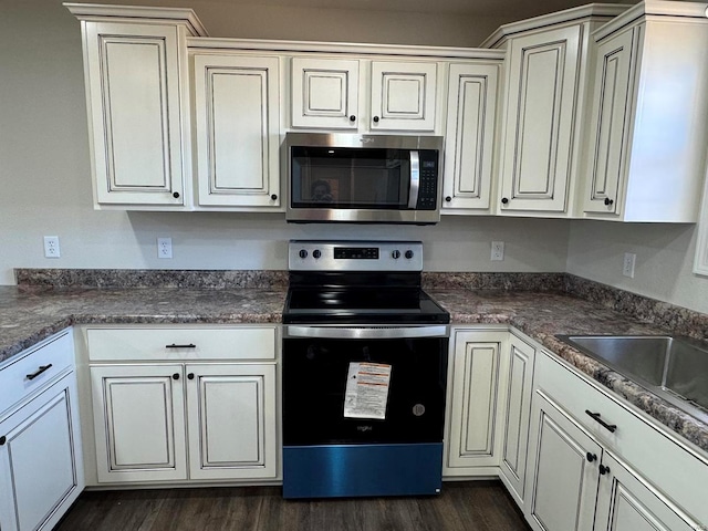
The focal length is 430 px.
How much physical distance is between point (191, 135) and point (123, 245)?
2.51 feet

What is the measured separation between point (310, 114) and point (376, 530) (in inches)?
72.8

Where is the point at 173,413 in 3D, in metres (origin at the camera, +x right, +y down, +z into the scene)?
(-0.79, 0.64, 1.86)

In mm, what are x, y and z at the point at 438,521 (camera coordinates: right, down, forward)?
(367, 1110, 1853)

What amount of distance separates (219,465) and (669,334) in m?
1.94

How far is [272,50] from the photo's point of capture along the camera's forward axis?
1948mm

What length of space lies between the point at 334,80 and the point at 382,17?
1.94 ft

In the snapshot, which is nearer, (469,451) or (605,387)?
(605,387)

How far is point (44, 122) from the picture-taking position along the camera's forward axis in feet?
7.15

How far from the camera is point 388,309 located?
193 cm

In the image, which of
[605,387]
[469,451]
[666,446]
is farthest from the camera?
[469,451]

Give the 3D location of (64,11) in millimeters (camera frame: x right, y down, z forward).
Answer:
(-1437, -1261, 2123)

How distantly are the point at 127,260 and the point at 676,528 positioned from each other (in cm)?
246

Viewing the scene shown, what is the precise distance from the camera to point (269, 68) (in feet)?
6.40

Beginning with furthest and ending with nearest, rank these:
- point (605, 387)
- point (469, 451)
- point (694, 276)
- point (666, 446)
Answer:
point (469, 451), point (694, 276), point (605, 387), point (666, 446)

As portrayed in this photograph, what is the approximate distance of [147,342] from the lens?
181cm

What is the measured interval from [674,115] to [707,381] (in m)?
0.95

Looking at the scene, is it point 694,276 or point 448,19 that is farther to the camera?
point 448,19

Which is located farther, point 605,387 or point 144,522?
point 144,522

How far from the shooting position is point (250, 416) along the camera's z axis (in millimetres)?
1893

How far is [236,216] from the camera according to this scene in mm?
2320

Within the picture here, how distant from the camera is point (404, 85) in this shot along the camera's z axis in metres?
2.00

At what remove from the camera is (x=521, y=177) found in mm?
2016
